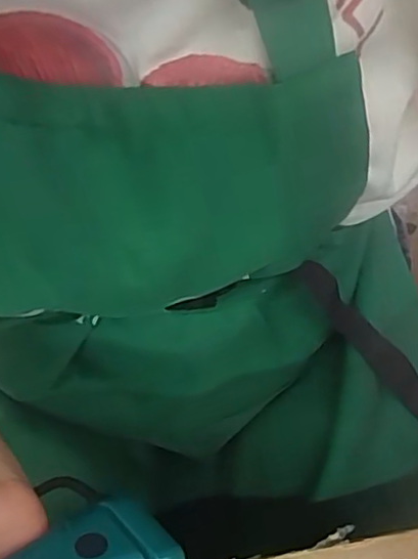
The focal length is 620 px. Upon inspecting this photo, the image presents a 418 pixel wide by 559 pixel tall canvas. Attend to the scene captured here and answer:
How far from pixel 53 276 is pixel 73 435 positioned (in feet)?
0.687

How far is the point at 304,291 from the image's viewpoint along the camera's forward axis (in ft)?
1.241

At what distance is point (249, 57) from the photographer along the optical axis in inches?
8.64

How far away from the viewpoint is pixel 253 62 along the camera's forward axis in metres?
0.220

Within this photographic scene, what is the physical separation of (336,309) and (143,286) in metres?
0.174

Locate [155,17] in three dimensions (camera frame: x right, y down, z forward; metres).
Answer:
(-0.014, -0.077, 0.215)

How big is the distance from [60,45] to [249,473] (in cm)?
31.1

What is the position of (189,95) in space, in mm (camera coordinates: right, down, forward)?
(-5, -59, 226)

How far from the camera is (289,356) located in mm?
391

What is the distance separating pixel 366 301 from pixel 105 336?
6.60 inches

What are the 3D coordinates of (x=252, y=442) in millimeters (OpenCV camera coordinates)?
(31, 119, 440)

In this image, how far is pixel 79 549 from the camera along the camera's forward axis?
0.754 ft

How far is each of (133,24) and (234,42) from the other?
31 mm

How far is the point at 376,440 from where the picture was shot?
0.388m

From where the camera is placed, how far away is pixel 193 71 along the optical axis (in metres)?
0.225

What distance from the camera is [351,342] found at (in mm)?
396

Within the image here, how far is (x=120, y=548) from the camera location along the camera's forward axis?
0.764 ft
